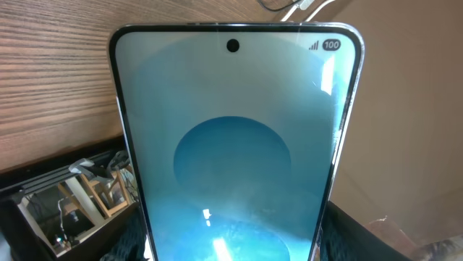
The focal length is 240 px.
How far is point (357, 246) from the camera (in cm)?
6.8
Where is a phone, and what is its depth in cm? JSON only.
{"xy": [236, 90], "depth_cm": 7.3}
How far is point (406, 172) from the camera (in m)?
0.74
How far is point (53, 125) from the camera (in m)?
0.27
